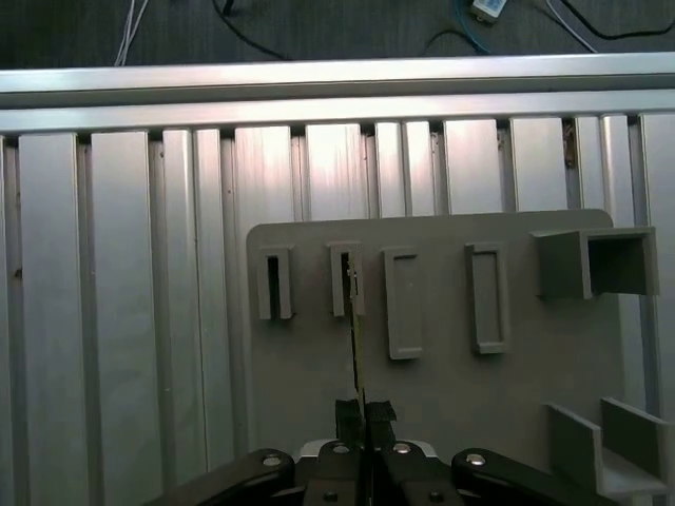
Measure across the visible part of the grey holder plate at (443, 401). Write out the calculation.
True size ~ 20.7 cm
Opposite edges: (251, 352), (620, 340)
Size in pixels = sqrt((620 - 251)**2 + (352 - 340)**2) = 369 px
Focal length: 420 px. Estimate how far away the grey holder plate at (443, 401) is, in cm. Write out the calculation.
Distance from the camera = focal length * true size / size in pixels = 420 * 20.7 / 369 = 23.6 cm
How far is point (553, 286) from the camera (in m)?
0.220
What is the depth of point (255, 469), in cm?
10.0
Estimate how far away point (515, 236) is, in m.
0.233
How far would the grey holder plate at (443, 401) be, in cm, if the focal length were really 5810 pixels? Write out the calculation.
Distance from the camera = focal length * true size / size in pixels = 5810 * 20.7 / 369 = 325.9 cm
